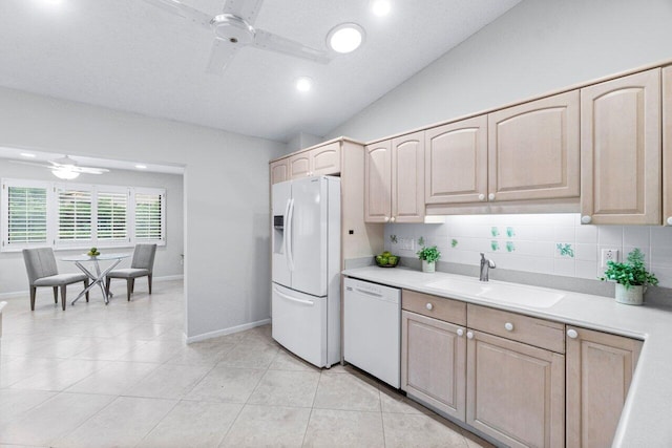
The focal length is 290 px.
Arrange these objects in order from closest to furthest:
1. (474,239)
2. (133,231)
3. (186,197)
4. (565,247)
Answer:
1. (565,247)
2. (474,239)
3. (186,197)
4. (133,231)

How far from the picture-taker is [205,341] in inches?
131

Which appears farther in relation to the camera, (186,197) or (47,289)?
(47,289)

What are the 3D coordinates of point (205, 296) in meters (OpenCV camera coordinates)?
(-1.50, 0.83, 3.37)

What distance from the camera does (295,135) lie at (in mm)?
3791

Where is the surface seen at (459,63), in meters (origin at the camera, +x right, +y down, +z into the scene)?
(1.07, -1.39, 2.54)

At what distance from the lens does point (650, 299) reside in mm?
1698

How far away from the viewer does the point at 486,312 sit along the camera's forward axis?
69.0 inches

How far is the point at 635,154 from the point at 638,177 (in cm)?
12

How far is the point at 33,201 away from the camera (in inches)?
214

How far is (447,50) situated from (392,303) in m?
2.24

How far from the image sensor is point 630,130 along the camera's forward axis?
152 centimetres

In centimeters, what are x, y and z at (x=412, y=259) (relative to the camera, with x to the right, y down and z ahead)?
(76, 36, 293)

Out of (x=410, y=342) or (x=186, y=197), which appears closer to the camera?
(x=410, y=342)

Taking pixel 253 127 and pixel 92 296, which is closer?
pixel 253 127

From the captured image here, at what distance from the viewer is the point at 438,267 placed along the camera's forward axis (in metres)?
2.70

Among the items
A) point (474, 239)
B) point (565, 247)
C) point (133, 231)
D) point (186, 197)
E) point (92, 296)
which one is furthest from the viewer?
point (133, 231)

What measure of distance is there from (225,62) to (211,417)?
7.56ft

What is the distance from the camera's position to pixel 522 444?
161 cm

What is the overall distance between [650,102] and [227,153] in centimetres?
353

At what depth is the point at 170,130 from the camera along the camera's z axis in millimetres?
3135

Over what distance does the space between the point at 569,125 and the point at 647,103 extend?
31 cm

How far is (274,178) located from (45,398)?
112 inches
